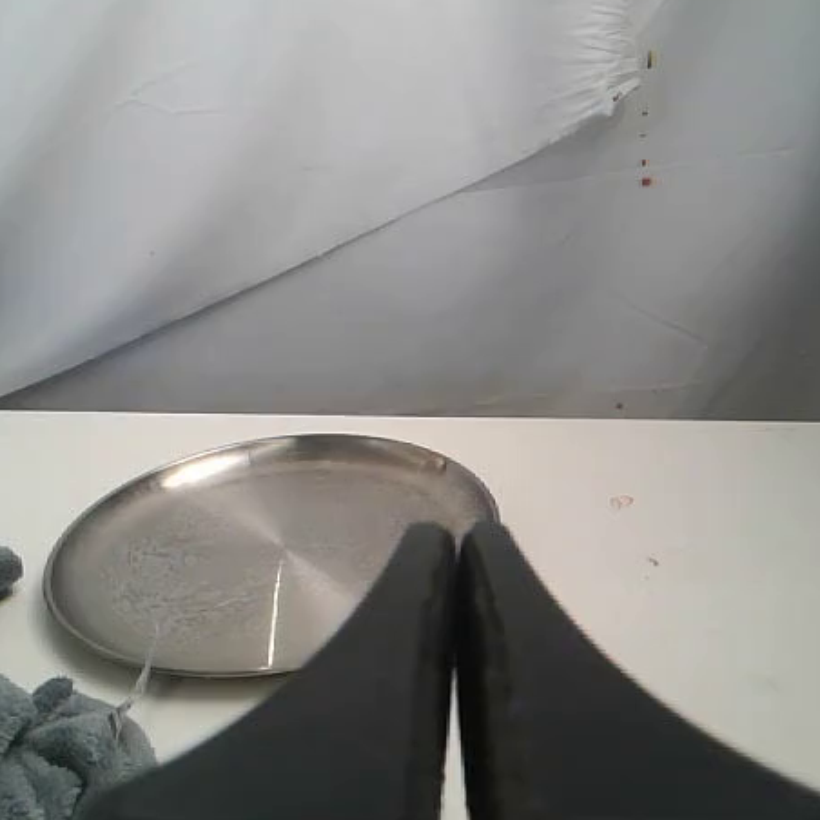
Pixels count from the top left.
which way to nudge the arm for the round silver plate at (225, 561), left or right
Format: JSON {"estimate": "left"}
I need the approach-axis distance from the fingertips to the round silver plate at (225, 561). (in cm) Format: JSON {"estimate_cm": 35.6}
